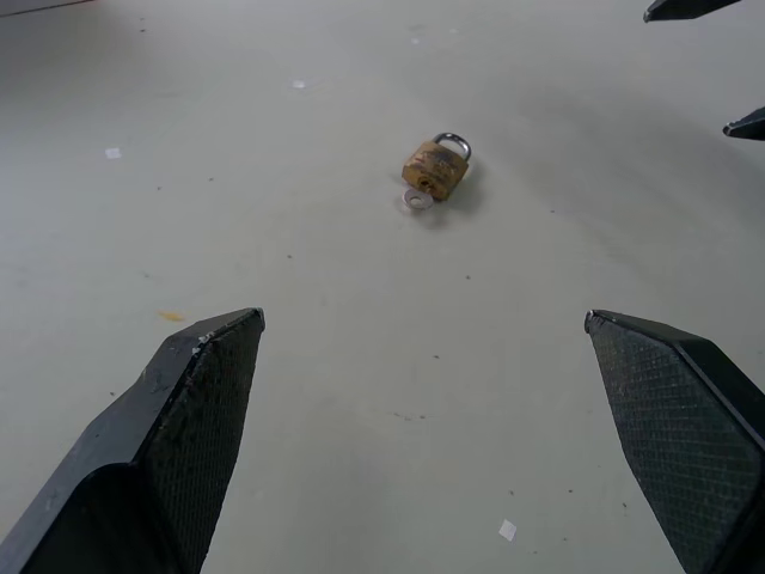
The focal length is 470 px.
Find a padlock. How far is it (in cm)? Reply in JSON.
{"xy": [436, 168], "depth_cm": 21.0}
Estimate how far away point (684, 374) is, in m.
0.070
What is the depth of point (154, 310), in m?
0.149
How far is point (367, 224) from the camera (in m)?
0.195
